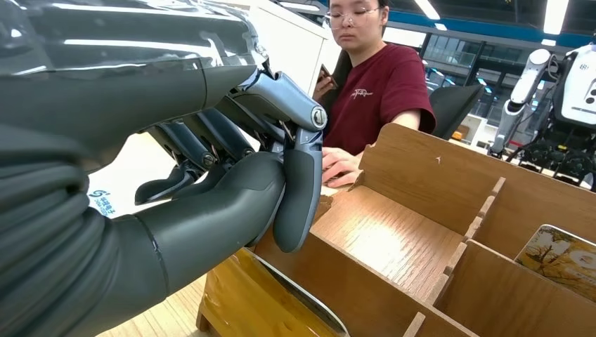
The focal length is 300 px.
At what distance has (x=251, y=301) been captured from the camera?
15.1cm

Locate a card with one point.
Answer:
[306, 297]

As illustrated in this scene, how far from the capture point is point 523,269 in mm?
145
